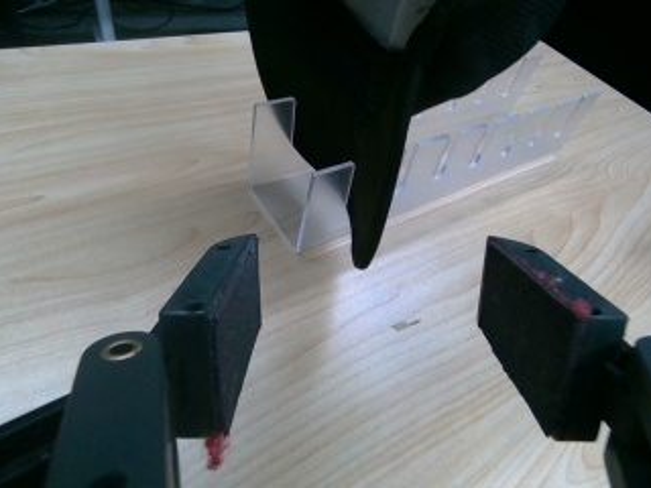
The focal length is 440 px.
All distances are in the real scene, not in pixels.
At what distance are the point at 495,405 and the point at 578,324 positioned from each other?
191 mm

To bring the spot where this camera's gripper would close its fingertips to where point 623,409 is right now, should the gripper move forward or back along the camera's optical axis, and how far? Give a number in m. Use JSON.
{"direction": "back", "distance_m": 0.047}

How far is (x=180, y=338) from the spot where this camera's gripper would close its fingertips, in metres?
0.055

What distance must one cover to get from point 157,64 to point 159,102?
58 millimetres

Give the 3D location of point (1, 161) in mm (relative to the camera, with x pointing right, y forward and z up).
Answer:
(-205, 277, 52)

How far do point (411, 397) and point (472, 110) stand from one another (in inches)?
12.29

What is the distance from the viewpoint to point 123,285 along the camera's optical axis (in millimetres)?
239

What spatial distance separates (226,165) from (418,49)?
8.20 inches

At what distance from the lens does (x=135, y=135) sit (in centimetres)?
31.8

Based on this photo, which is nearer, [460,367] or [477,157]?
[460,367]

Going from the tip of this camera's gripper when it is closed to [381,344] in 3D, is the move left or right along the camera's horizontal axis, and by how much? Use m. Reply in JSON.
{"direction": "right", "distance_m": 0.020}

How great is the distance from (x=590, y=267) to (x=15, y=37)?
5.911 feet

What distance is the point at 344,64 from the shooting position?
0.205 m

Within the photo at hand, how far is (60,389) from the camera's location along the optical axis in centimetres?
20.0

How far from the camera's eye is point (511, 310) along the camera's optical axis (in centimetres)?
8.9

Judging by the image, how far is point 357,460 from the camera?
206 mm

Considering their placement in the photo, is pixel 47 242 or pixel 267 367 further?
pixel 47 242

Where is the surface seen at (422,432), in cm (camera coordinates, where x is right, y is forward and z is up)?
(4.9, 22.1, -9.5)

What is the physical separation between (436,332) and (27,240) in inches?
9.41

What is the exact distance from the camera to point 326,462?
0.667 feet

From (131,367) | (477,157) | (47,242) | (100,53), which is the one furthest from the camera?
(100,53)

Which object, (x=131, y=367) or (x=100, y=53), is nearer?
(x=131, y=367)

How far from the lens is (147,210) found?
0.276 m

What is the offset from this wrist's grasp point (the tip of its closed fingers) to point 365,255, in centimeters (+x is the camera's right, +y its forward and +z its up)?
(0.7, 9.1, 0.1)

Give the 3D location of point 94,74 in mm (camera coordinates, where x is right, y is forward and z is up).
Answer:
(-187, 355, 138)

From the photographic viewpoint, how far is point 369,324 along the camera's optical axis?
0.835ft

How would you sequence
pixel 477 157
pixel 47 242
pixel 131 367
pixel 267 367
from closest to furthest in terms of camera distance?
1. pixel 131 367
2. pixel 267 367
3. pixel 47 242
4. pixel 477 157
